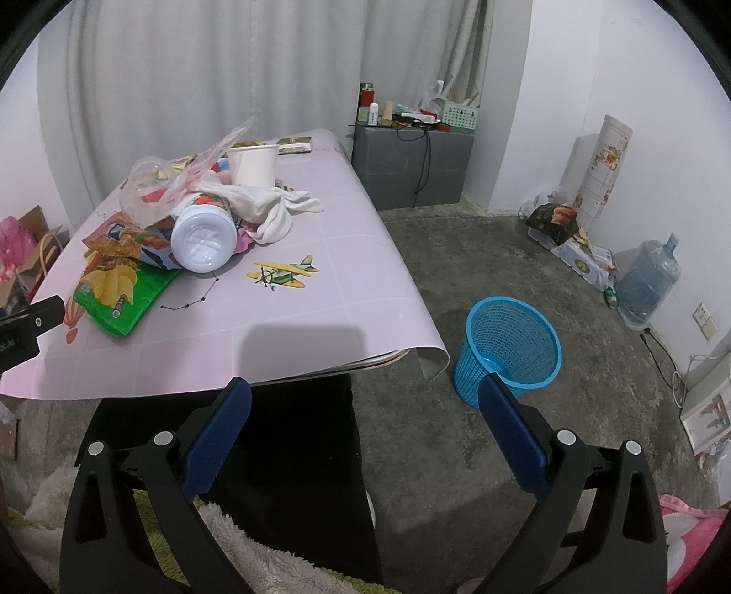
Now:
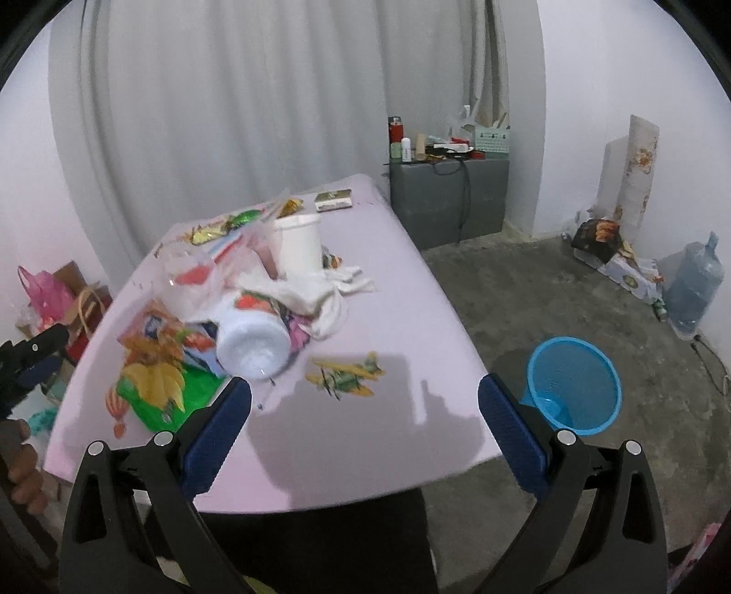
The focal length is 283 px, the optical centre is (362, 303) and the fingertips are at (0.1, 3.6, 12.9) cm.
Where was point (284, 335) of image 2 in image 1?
[232, 228]
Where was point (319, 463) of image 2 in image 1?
[251, 343]
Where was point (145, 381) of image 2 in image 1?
[101, 284]
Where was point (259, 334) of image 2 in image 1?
[210, 223]
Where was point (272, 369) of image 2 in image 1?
[218, 262]
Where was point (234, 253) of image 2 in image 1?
[196, 166]
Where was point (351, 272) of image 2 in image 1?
[299, 195]
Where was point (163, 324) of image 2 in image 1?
[126, 228]
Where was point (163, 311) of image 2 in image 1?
[127, 220]
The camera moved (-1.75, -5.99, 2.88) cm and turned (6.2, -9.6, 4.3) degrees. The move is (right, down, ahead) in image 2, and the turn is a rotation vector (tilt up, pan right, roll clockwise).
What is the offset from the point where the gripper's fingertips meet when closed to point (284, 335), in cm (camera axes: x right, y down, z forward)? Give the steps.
Same point in image 1: (232, 228)
Lens distortion: too large to triangulate
Depth by eye: about 22.3 cm
Right of the camera: about -6.3 cm
Down from the camera: about 2.6 cm
From the fingertips = (right, down, depth) - fingertips = (-6.3, 2.6, 22.3) - (0.1, 3.6, 12.9) = (-6.4, -1.0, 9.4) cm
Between the fingers? no
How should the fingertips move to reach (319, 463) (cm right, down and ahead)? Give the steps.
Same point in image 1: (251, 343)
Lens distortion: too large to triangulate
Depth by eye: about 18.4 cm
Right of the camera: about -3.2 cm
Down from the camera: about 11.9 cm
From the fingertips = (right, down, depth) - fingertips = (-3.2, 11.9, 18.4) - (0.1, 3.6, 12.9) = (-3.3, 8.3, 5.5) cm
Between the fingers? no
